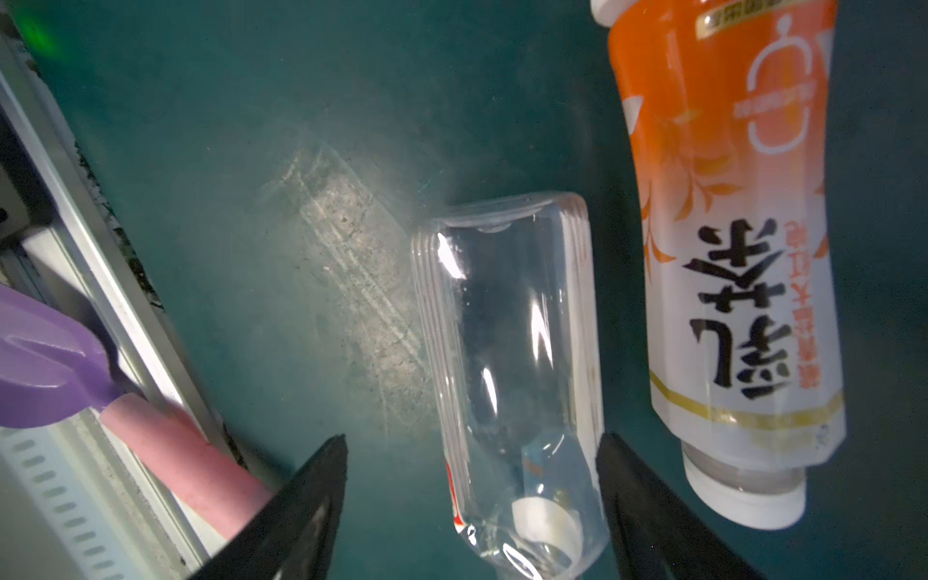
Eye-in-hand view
[request] If the hand sits mid-frame, which side of it, right or left, has less room to spare because of the purple shovel at [79, 387]?
[reply] left
[request] If the arm reached for the image centre instead of the orange bottle at [720, 67], which way would it need to shift to reach the orange bottle at [720, 67], left or right?
[reply] right
[request] To keep the purple shovel at [79, 387] in the shot while discarding one half, left or right, which half goes?
[reply] right
[request] If the wrist camera were remounted upside down, on which side of the orange bottle at [720, 67] would the gripper show up in its photos, left or right?
[reply] right
